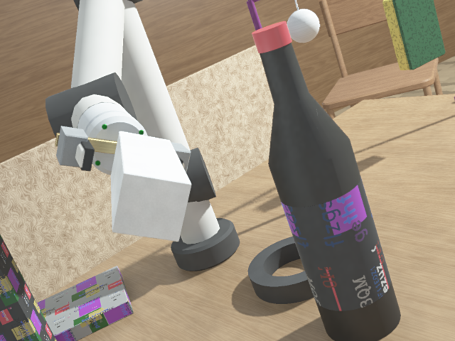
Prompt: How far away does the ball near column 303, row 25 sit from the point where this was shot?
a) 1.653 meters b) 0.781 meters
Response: b) 0.781 meters

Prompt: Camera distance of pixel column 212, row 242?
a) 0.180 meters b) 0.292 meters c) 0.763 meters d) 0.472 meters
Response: c) 0.763 meters

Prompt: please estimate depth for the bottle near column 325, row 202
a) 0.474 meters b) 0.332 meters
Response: a) 0.474 meters

